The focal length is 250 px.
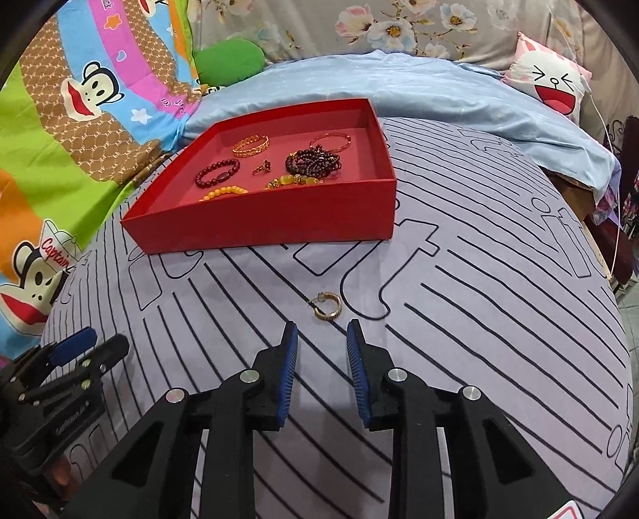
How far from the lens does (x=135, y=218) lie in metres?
0.17

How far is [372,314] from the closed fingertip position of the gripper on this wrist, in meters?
0.03

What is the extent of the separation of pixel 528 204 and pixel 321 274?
0.22 metres

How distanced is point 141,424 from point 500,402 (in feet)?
0.53

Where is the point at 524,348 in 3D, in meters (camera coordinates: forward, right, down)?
(0.108, 0.125, 0.049)

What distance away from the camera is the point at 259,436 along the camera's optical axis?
0.11 m

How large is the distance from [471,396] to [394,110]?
47.7cm

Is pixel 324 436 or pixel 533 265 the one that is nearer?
pixel 324 436

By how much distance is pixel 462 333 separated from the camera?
12.5 cm

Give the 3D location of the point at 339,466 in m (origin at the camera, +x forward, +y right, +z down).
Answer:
(0.093, 0.009, 0.098)

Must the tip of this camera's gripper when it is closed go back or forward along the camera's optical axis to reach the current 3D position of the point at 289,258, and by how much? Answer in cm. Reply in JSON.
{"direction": "forward", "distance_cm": 5.1}

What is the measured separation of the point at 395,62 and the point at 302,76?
0.42 m

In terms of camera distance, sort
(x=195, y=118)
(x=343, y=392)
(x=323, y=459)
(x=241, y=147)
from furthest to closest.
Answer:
(x=195, y=118) → (x=241, y=147) → (x=343, y=392) → (x=323, y=459)

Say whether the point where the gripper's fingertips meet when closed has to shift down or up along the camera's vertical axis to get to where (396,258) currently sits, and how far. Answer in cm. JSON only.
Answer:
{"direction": "up", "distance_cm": 4.3}

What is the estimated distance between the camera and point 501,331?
119 millimetres

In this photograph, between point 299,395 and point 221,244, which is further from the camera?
point 221,244

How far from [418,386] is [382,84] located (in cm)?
56.9

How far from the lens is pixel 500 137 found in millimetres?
296

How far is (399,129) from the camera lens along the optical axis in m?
0.31

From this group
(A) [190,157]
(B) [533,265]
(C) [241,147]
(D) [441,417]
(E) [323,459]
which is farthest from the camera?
(C) [241,147]

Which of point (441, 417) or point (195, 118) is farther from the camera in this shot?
point (195, 118)

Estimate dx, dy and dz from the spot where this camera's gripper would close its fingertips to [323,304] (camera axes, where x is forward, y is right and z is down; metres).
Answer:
(0.024, 0.000, -0.014)

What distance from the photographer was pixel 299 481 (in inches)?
3.54

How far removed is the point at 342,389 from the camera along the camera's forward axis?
0.12 metres

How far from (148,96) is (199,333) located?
2.321 ft

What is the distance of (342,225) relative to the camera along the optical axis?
0.555 feet

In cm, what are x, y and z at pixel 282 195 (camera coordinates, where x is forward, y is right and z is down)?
(15.1, -2.4, -4.7)
